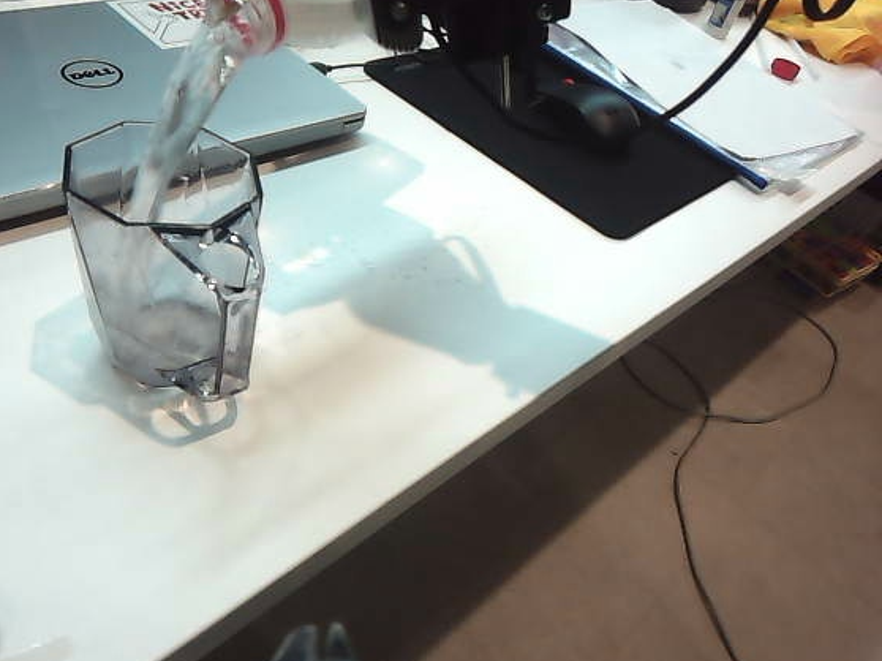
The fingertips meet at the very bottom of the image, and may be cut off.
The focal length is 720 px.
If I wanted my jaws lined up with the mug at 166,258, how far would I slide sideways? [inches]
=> My estimate is 3.1 inches to the left.
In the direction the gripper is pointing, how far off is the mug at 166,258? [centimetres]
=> Estimated 20.2 centimetres.
